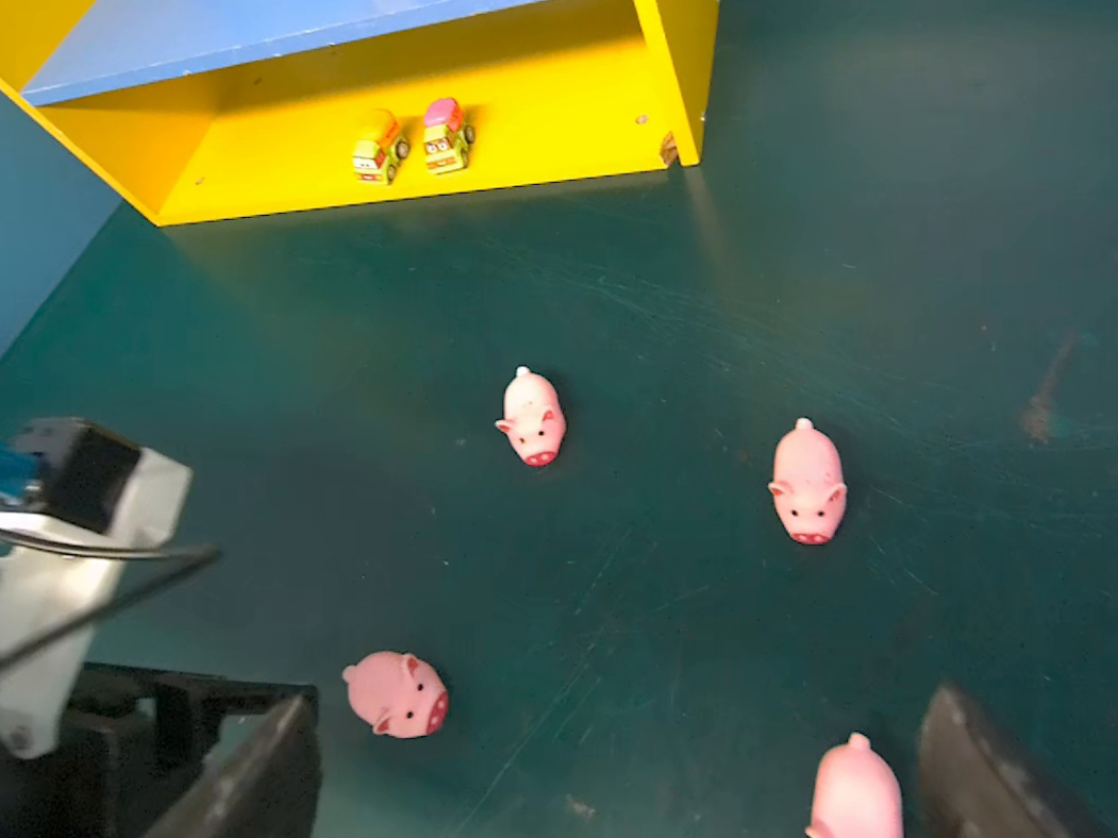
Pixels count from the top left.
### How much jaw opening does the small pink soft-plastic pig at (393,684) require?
roughly 4.5 centimeters

